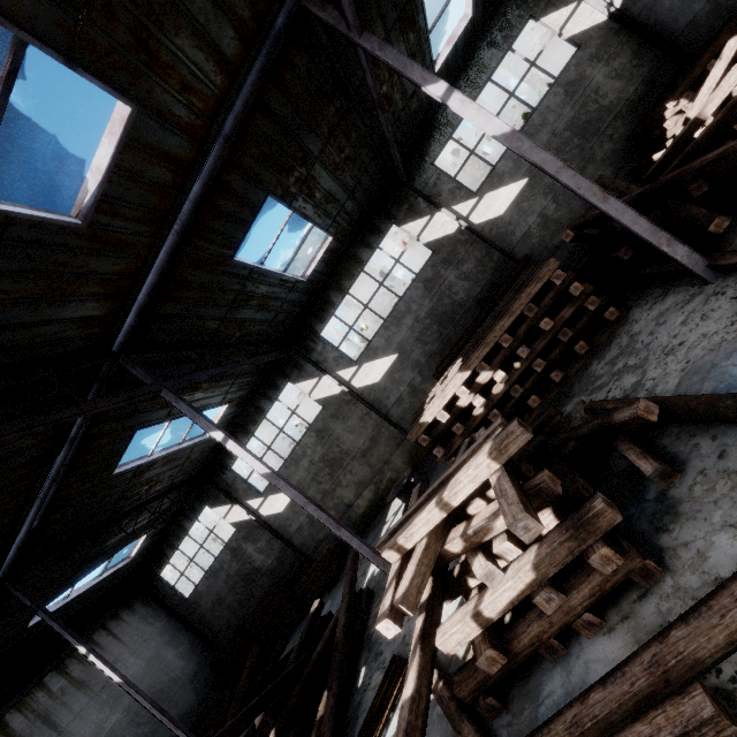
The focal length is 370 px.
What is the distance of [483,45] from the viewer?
1296cm

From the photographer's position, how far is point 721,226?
234 inches

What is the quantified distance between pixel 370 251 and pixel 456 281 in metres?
3.65

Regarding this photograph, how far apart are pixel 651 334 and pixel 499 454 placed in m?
4.54

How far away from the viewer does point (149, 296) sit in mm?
8047

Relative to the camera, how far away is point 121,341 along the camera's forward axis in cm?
837

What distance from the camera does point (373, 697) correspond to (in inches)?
266

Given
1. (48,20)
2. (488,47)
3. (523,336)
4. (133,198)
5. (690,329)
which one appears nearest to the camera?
(48,20)

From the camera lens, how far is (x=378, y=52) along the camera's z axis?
21.0 feet

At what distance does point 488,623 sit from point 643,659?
1540 millimetres

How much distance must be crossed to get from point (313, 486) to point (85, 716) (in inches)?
496

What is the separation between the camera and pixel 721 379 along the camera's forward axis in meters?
4.54

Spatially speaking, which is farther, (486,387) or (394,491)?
(394,491)

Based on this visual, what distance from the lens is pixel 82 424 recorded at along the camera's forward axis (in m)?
8.96

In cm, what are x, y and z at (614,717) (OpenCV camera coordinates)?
(200, 285, 300)

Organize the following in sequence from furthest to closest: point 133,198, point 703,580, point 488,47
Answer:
point 488,47
point 133,198
point 703,580

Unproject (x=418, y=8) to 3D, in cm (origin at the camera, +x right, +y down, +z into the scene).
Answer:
(128, -922, 945)

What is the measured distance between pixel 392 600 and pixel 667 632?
2669 millimetres

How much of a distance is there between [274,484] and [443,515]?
4.68 meters

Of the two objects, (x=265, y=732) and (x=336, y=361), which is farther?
(x=336, y=361)

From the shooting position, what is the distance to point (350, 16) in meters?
6.02

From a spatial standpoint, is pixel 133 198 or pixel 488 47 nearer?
pixel 133 198

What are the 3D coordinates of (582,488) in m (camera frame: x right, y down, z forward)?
(2.35, 1.32, 4.05)
